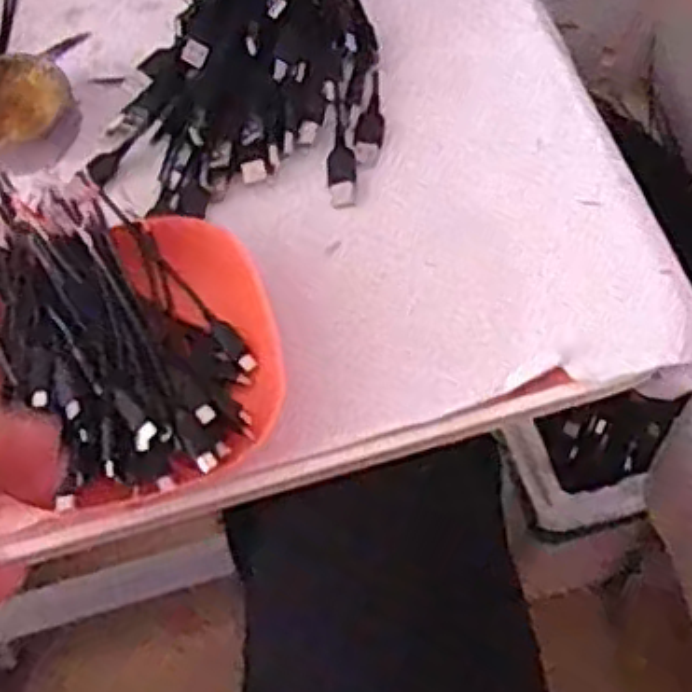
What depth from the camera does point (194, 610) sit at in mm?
938

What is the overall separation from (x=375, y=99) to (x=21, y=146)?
0.192 meters

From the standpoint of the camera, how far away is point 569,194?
0.549 metres

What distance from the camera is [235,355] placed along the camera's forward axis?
507mm

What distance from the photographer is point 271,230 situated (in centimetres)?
54.4

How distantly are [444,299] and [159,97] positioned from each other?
192 mm

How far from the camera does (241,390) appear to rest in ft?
1.628

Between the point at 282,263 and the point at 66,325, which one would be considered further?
the point at 282,263

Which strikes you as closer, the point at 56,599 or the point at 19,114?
the point at 19,114

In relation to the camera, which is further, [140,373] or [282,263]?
[282,263]

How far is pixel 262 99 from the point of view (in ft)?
1.850

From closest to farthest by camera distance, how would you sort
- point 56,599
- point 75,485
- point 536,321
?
point 75,485 → point 536,321 → point 56,599

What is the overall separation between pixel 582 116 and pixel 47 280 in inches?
11.74

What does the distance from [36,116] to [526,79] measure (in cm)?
27.2

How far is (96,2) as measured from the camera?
2.040 ft

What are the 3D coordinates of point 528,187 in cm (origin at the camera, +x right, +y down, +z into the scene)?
(9.7, -8.4, 55.5)

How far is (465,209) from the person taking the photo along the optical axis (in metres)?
0.553

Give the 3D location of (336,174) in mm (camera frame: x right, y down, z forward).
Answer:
(-5, -92, 559)

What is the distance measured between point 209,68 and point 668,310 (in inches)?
10.76

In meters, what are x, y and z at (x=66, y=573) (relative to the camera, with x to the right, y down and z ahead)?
(-0.232, 0.186, 0.910)

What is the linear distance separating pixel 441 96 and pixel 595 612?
1.603 feet

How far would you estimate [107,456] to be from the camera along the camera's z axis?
1.497 feet

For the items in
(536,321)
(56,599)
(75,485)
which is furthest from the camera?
(56,599)
